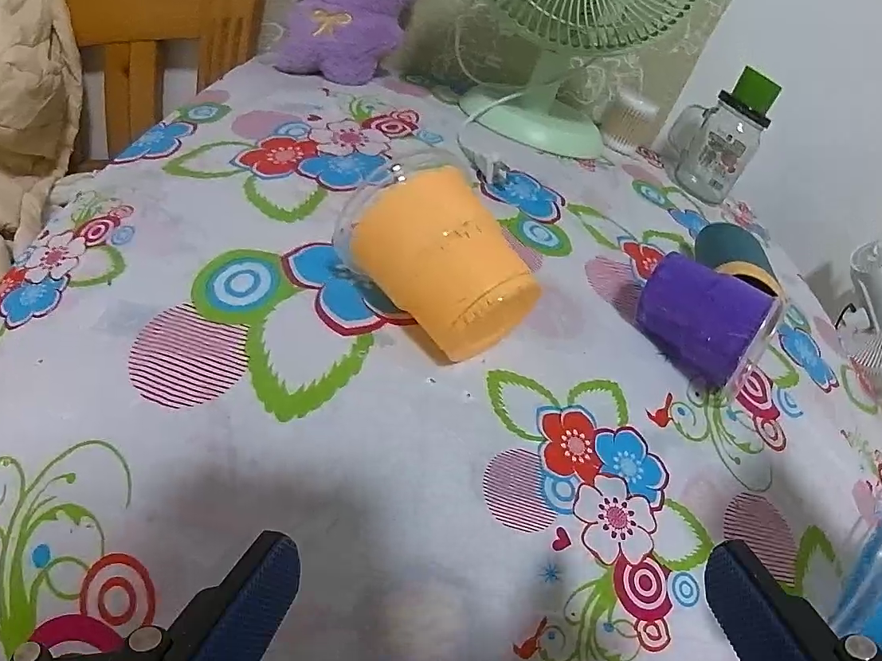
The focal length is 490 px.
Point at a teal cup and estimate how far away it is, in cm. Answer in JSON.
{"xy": [733, 250], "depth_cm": 32.8}
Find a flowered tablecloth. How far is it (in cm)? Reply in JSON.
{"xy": [335, 477], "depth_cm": 17.4}
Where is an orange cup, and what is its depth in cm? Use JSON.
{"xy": [442, 258], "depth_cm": 19.6}
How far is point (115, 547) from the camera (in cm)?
12.4
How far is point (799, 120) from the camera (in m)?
0.570
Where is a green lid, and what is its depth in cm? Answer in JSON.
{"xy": [756, 89], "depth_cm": 43.5}
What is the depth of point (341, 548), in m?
0.158
